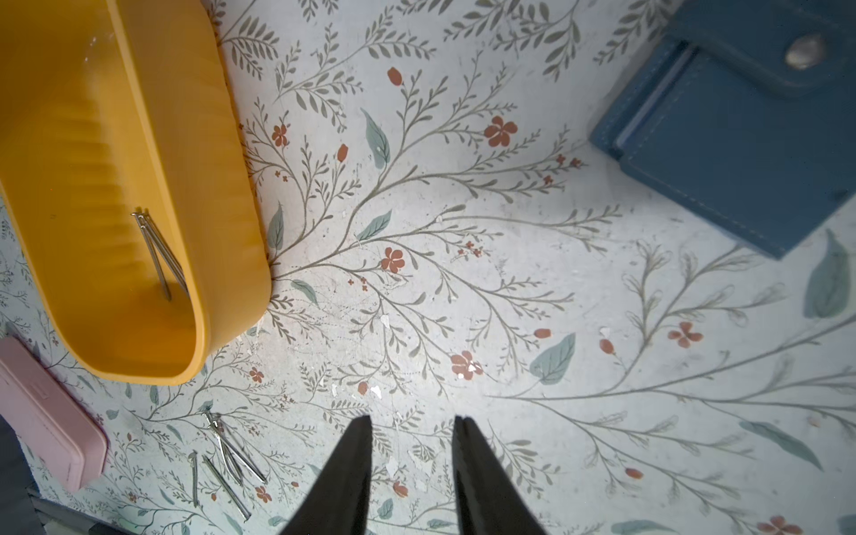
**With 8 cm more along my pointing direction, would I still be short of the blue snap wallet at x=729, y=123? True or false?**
false

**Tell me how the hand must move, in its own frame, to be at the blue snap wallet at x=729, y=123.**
right: 4.5 in, up: 3.2 in, forward: 2.3 in

